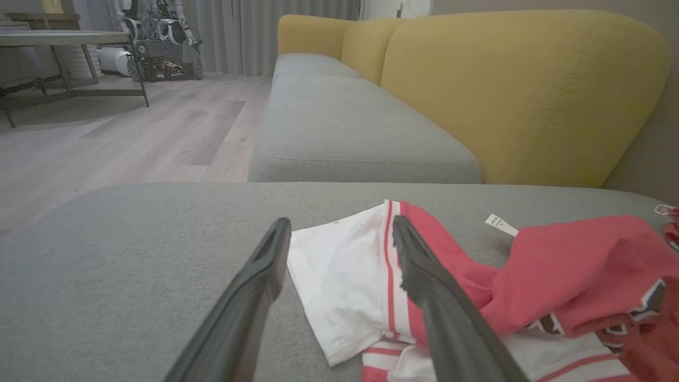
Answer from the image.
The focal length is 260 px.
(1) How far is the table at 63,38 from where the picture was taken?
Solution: approx. 1.224 m
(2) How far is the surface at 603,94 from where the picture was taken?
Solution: approx. 0.499 m
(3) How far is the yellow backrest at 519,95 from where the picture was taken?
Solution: approx. 0.585 m
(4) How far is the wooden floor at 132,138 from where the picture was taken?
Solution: approx. 1.325 m
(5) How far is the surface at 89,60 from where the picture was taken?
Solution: approx. 2.162 m
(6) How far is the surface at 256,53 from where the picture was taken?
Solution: approx. 3.162 m
